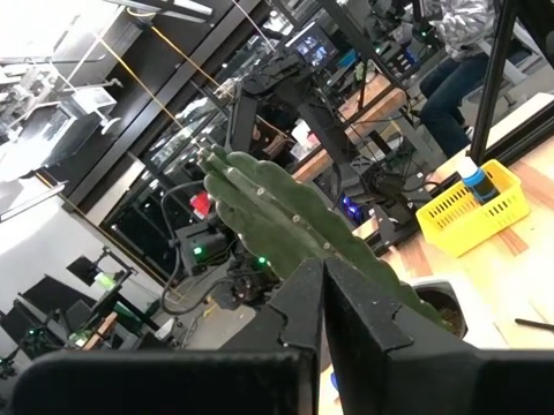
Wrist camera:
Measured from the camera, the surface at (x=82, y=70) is 4.18 m away.
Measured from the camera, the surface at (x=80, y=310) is 3.69 m away.
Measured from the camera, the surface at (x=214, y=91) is 4.40 m away.
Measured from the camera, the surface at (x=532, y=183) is 0.57 m away.
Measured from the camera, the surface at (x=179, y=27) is 4.23 m away.
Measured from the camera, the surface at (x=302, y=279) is 0.09 m away.
